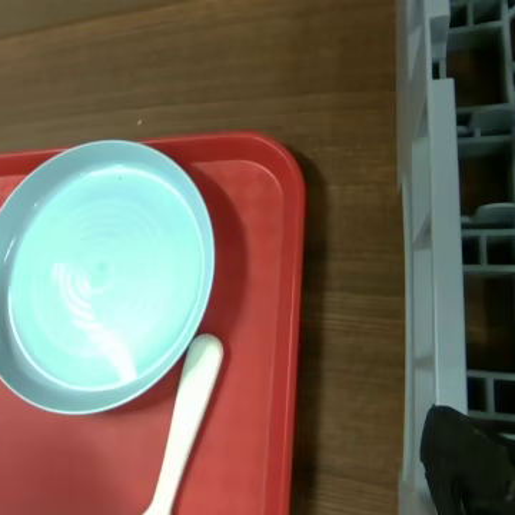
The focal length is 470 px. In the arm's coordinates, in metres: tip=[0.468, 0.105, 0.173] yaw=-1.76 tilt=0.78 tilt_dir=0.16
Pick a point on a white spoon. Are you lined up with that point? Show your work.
White spoon: at (203, 352)
Spot straight below the gripper: (305, 408)
Gap right in the image ≈ -0.057 m
Gap up in the image ≈ 0.032 m
Image right, in the arm's axes = (cos(yaw), sin(yaw)) = (cos(-1.76), sin(-1.76)) = (-0.188, -0.982)
Image up, in the arm's axes = (-sin(yaw), cos(yaw)) = (0.982, -0.188)
Move = gap right × image right + gap up × image up = -0.057 × (-0.188, -0.982) + 0.032 × (0.982, -0.188) = (0.042, 0.050) m
Target = tip + move = (0.468, 0.105) + (0.042, 0.050) = (0.510, 0.155) m
Distance to move = √(0.042² + 0.050²) = 0.065 m
Lined up (within 0.02 m)? 0.065 ≥ 0.02, so no
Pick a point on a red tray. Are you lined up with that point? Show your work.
Red tray: at (73, 465)
Spot straight below the gripper: (305, 408)
Gap right in the image ≈ -0.149 m
Gap up in the image ≈ -0.038 m
Image right, in the arm's axes = (cos(yaw), sin(yaw)) = (cos(-1.76), sin(-1.76)) = (-0.188, -0.982)
Image up, in the arm's axes = (-sin(yaw), cos(yaw)) = (0.982, -0.188)
Move = gap right × image right + gap up × image up = -0.149 × (-0.188, -0.982) + (-0.038) × (0.982, -0.188) = (-0.009, 0.153) m
Target = tip + move = (0.468, 0.105) + (-0.009, 0.153) = (0.459, 0.258) m
Distance to move = √((-0.009)² + 0.153²) = 0.153 m
Lined up (within 0.02 m)? 0.153 ≥ 0.02, so no
